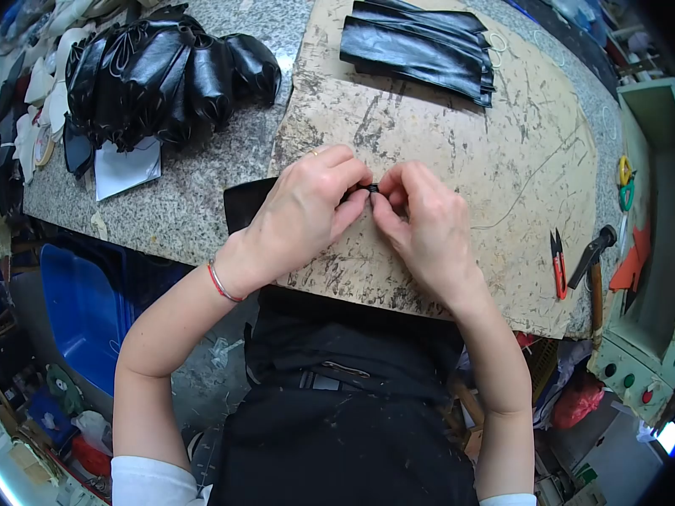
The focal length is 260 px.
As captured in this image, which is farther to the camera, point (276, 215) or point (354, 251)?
point (354, 251)

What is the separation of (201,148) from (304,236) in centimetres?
16.2

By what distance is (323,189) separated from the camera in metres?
0.17

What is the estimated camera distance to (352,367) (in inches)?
11.13

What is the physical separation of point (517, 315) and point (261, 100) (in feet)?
1.29

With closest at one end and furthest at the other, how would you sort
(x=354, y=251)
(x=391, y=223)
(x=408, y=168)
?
(x=408, y=168), (x=391, y=223), (x=354, y=251)

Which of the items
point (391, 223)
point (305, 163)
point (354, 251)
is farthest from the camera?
point (354, 251)

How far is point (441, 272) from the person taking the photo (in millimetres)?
197

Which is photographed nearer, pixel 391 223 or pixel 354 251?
pixel 391 223

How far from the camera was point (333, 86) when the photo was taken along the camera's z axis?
22.1 centimetres

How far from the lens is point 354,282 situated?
26.1cm

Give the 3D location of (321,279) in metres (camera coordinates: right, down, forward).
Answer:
(-0.016, 0.027, 0.260)

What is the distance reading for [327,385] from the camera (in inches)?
11.38

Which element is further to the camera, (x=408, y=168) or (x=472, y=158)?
(x=472, y=158)

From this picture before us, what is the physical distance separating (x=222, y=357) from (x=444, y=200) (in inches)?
46.01

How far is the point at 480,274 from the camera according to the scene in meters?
0.21

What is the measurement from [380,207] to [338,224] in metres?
0.04

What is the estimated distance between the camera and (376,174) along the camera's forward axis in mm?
241

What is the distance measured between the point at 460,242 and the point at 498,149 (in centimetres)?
14.2

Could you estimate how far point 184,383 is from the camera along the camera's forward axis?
1.05 m

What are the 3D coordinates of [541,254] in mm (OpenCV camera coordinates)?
(263, 0, 258)

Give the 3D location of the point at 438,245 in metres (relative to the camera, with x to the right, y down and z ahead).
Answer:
(0.078, -0.006, 0.188)

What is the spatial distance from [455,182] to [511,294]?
15.6 cm
